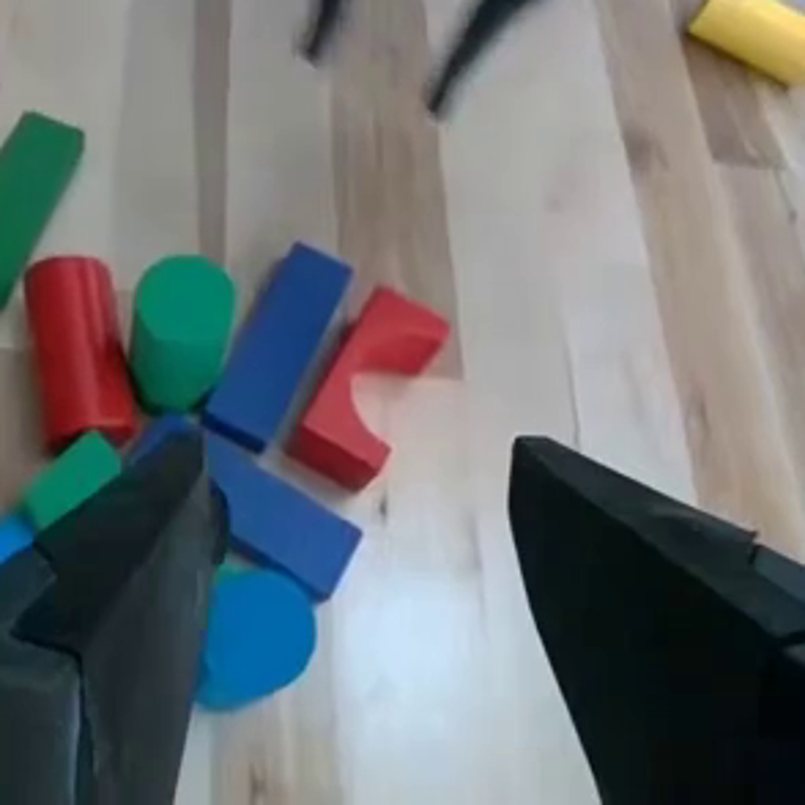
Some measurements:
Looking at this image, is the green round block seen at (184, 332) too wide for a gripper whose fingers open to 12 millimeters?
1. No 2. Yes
2.
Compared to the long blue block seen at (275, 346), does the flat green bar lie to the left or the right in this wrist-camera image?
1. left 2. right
1.
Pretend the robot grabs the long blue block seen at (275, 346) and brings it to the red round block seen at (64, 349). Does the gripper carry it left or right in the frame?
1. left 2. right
1.
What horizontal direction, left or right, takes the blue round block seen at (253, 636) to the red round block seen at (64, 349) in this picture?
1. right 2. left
2.
